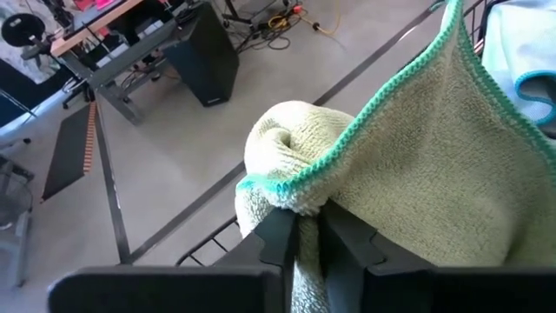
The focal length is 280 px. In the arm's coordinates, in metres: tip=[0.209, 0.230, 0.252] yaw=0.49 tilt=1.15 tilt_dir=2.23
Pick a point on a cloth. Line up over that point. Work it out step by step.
Cloth: at (519, 52)
Going straight down, the gripper lands at: (306, 208)
Gap right in the image ≈ 0.202 m
Gap up in the image ≈ 0.209 m
Image right, in the arm's axes = (cos(yaw), sin(yaw)) = (cos(0.49), sin(0.49)) = (0.882, 0.471)
Image up, in the arm's axes = (-sin(yaw), cos(yaw)) = (-0.471, 0.882)
Move = gap right · image right + gap up · image up = 0.202 · (0.882, 0.471) + 0.209 · (-0.471, 0.882) = (0.080, 0.279) m
Goal = tip + move = (0.209, 0.230) + (0.080, 0.279) = (0.289, 0.509) m
Distance to move = √(0.080² + 0.279²) = 0.290 m
Lined up to begin with (within 0.02 m)? 0.290 ≥ 0.02, so no
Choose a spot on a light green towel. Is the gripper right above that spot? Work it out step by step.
Light green towel: at (435, 165)
Going straight down, the gripper lands at: (306, 208)
Gap right in the image ≈ 0.057 m
Gap up in the image ≈ 0.028 m
Image right, in the arm's axes = (cos(yaw), sin(yaw)) = (cos(0.49), sin(0.49)) = (0.882, 0.471)
Image up, in the arm's axes = (-sin(yaw), cos(yaw)) = (-0.471, 0.882)
Move = gap right · image right + gap up · image up = 0.057 · (0.882, 0.471) + 0.028 · (-0.471, 0.882) = (0.037, 0.052) m
Goal = tip + move = (0.209, 0.230) + (0.037, 0.052) = (0.246, 0.282) m
Distance to move = √(0.037² + 0.052²) = 0.064 m
Lined up (within 0.02 m)? 0.064 ≥ 0.02, so no
